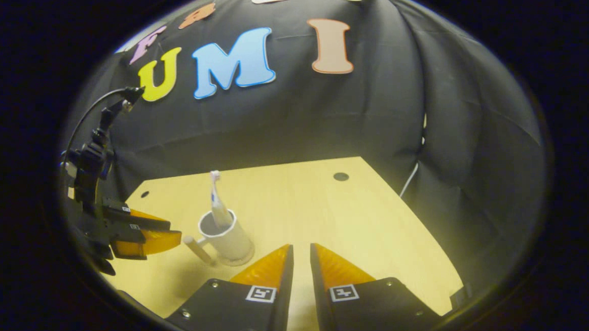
Operator: In terms of distance from the camera, does the spot at pixel (437, 220) exceed the cup seen at (227, 238)?
a. No
b. Yes
Robot: b
Operator: Estimate depth: the spot at pixel (393, 196).
a. 749 mm
b. 395 mm
c. 208 mm
Robot: b
Operator: does the spot at pixel (330, 74) sit closer to the lens than the spot at pixel (341, 137) does
a. No
b. Yes
Robot: b
Operator: Is the spot at pixel (299, 209) more remote from the camera than the spot at pixel (421, 209)?
a. No
b. Yes
Robot: a
Operator: The spot at pixel (330, 74) from the cup seen at (227, 238), distance?
a. 585 mm
b. 880 mm
Robot: a
Operator: I want to know how far the spot at pixel (385, 81) is from the camera.
a. 454 mm
b. 1474 mm
c. 818 mm
Robot: a
